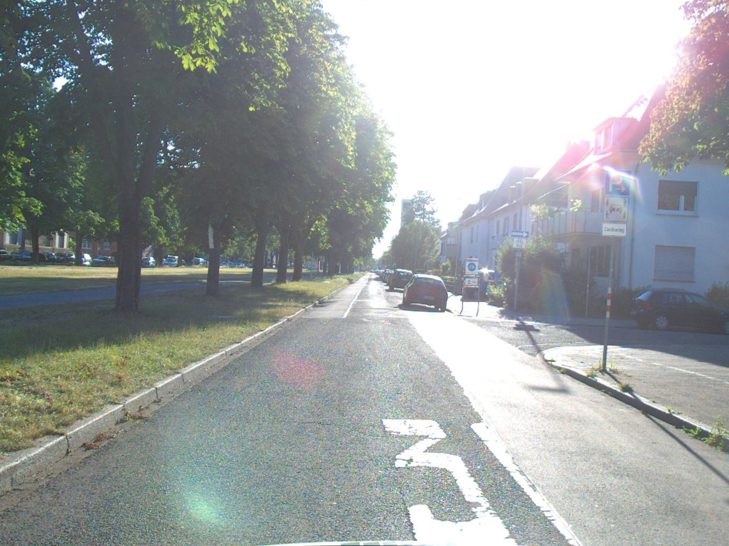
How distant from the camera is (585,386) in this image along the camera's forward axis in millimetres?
11418

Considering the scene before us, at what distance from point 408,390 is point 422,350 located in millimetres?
4587

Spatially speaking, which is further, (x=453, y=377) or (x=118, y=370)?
(x=453, y=377)

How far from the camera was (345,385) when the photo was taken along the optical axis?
10.1m

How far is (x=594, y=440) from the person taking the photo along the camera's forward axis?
7.46 m

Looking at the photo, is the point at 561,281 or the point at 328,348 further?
the point at 561,281

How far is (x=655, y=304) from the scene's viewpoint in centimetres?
2713

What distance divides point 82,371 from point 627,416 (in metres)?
6.55

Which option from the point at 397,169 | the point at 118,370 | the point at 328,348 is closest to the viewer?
the point at 118,370

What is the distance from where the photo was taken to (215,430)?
721 cm

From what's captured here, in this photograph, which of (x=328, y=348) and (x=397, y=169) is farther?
(x=397, y=169)

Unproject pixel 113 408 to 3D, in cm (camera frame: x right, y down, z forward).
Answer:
(-255, 132, 748)

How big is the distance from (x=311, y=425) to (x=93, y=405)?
217 cm

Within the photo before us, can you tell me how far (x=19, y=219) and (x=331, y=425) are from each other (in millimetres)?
56510

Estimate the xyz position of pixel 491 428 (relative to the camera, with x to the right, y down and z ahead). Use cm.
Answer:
(133, 156, 772)

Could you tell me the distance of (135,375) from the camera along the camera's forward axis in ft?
29.2

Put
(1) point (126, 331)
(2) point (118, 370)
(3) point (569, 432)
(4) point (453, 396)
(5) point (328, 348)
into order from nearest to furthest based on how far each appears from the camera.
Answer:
1. (3) point (569, 432)
2. (2) point (118, 370)
3. (4) point (453, 396)
4. (1) point (126, 331)
5. (5) point (328, 348)

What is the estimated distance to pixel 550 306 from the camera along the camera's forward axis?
3183 cm

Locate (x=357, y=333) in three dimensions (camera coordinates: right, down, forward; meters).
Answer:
(-0.16, 1.41, 18.07)

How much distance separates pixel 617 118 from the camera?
3573 cm

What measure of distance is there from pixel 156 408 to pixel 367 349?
21.7 ft

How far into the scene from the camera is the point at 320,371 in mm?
11320

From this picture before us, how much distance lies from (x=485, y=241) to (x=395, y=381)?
6778 cm
